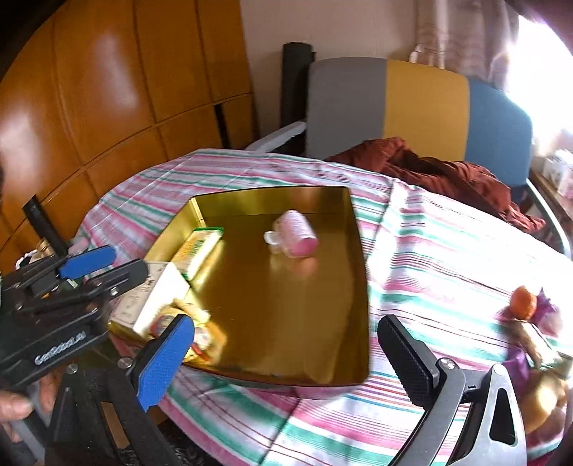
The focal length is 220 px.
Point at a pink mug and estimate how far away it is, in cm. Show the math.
Position in the image: (293, 237)
Edges: (271, 250), (310, 225)
Apparent size = sqrt((310 - 271)**2 + (250 - 225)**2) = 46 px
Real size ~ 6.5 cm
Distance = focal length * real size / apparent size = 220 * 6.5 / 46 = 31.1 cm
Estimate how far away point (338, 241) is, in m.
0.316
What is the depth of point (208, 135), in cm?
104.7
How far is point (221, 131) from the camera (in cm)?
112.5
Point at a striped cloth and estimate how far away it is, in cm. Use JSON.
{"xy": [446, 266], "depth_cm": 25.8}
